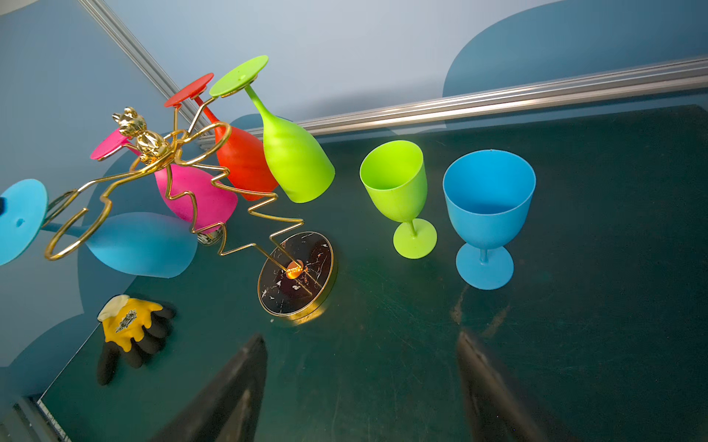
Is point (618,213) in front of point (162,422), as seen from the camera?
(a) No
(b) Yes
b
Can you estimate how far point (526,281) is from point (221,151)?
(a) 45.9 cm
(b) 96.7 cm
a
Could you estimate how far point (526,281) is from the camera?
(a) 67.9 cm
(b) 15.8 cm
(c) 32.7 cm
c
